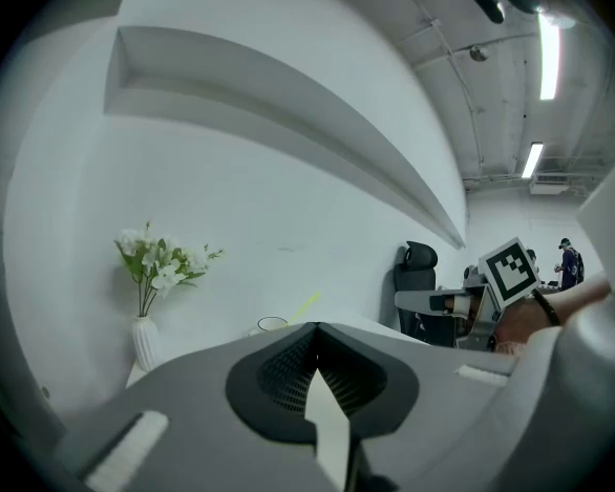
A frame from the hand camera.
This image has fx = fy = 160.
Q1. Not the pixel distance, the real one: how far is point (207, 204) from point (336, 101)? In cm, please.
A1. About 45.1 centimetres.

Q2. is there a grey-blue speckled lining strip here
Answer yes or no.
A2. No.

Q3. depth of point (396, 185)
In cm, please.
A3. Roughly 82.7 centimetres.

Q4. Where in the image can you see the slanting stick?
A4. (306, 304)

